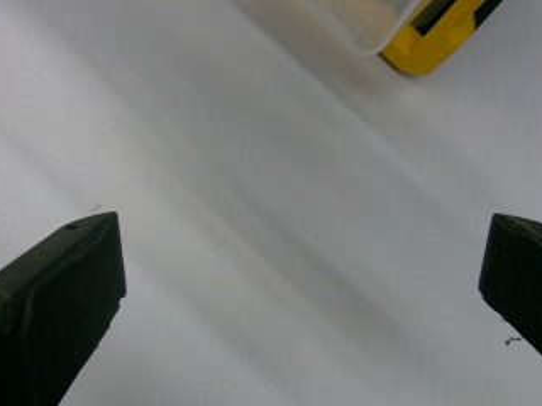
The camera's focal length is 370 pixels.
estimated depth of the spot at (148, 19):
8.7 inches.
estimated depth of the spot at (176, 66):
8.6 inches.
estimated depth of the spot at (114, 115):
8.4 inches.
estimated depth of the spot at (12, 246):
7.8 inches.
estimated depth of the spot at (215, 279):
8.2 inches.
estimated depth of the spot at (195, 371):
7.9 inches.
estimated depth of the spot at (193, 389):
7.8 inches.
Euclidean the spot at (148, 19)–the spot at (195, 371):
8.2 inches.
